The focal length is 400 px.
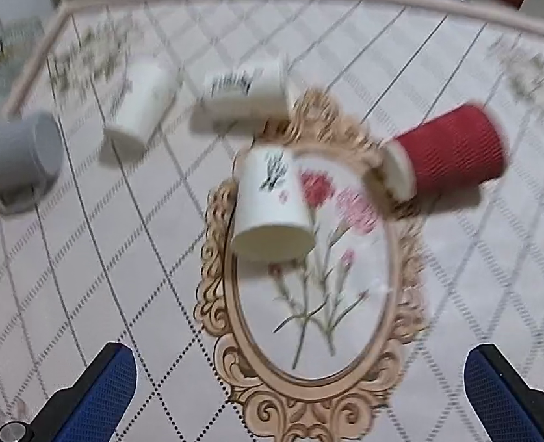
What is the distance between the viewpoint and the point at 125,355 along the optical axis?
112mm

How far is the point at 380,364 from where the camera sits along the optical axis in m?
0.338

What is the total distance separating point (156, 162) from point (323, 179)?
0.602 ft

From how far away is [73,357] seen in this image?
34.8cm

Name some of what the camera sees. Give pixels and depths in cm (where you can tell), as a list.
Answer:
- oval medallion (312, 285): 37.1 cm
- table (530, 376)

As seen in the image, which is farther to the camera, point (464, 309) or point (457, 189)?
point (457, 189)

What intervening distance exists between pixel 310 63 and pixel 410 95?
0.133 m

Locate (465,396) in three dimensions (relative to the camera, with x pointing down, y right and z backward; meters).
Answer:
(0.165, 0.179, -0.319)

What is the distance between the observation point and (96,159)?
43.9 cm

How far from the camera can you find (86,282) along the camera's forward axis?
0.380 m

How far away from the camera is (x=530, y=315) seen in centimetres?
34.5

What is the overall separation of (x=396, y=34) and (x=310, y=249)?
1.161 ft

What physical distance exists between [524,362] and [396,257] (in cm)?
17.5

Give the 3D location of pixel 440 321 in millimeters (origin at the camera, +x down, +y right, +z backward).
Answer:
(96, 160, -351)

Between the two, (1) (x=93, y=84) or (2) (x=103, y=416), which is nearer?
(2) (x=103, y=416)

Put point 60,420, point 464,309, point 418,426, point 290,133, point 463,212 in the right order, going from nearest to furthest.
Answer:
point 60,420 < point 418,426 < point 464,309 < point 463,212 < point 290,133

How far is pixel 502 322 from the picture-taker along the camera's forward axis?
34.6 cm

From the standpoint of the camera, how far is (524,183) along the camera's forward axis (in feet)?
1.337
